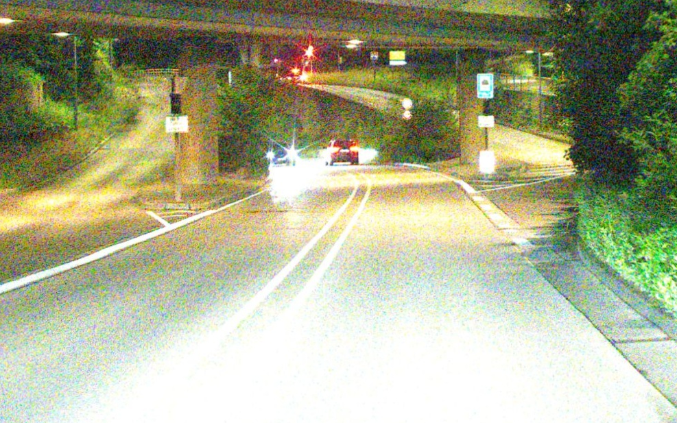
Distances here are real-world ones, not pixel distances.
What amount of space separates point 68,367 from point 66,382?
109 centimetres

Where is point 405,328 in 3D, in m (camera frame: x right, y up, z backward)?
(0.62, -1.08, -21.80)

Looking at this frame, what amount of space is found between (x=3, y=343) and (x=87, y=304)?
204 inches

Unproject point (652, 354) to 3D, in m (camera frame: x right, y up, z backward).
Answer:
(2.56, -1.15, -19.05)

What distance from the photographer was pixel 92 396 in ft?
51.4

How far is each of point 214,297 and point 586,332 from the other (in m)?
6.17

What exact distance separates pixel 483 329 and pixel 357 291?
18.7 feet

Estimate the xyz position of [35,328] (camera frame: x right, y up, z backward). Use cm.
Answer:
(-277, -107, -2169)

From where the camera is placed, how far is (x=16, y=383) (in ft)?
54.4

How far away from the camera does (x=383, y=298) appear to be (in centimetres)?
2603

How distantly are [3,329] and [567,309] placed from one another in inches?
235

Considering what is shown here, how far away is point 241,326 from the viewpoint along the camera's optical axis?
2190cm

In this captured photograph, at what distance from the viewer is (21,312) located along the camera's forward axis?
23.9 metres

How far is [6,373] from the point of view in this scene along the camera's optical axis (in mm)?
17297

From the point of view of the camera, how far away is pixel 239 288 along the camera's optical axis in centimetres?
2772

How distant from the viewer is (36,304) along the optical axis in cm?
2480

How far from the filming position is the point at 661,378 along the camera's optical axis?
17.0 m

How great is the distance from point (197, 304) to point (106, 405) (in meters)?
9.88
